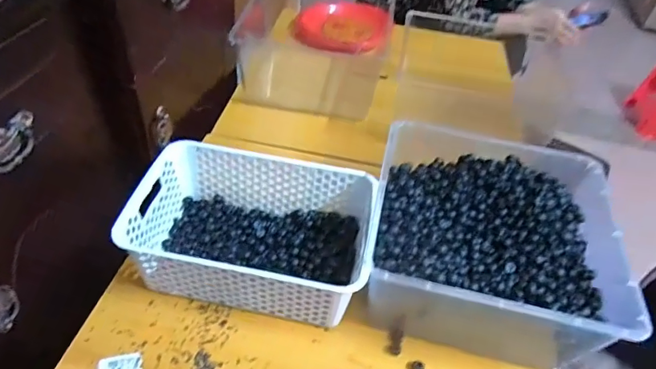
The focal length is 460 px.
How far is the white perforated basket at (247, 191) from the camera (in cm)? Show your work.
Opposite edges: (113, 224), (370, 271)
Real size ≈ 36.2 cm
Size in the image = √((370 - 113)² + (271 - 224)²) = 261 px
Depth = focal length · real size / size in the image = 460 · 36.2 / 261 = 63.8 cm
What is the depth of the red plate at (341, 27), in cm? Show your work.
Opposite edges: (293, 21), (388, 30)
Real size ≈ 23.9 cm
Size in the image = √((388 - 293)² + (30 - 21)²) = 95 px
Depth = focal length · real size / size in the image = 460 · 23.9 / 95 = 115.7 cm
